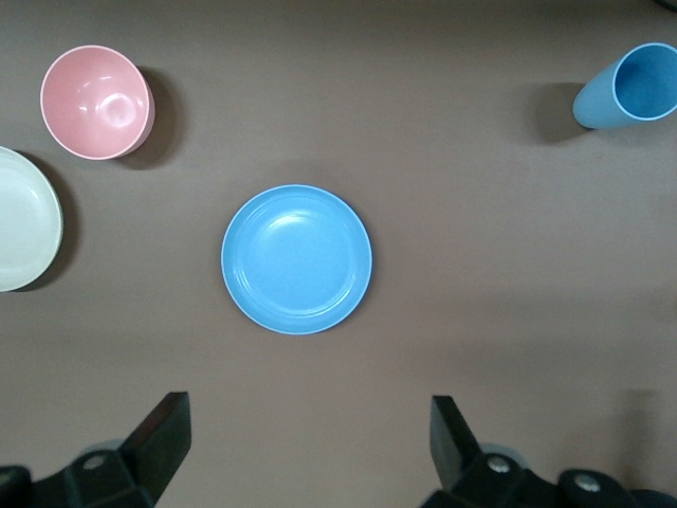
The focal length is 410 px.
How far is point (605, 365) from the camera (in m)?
0.561
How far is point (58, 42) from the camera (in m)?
0.543
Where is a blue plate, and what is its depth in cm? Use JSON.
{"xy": [297, 259], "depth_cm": 55.7}
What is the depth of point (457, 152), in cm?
53.9
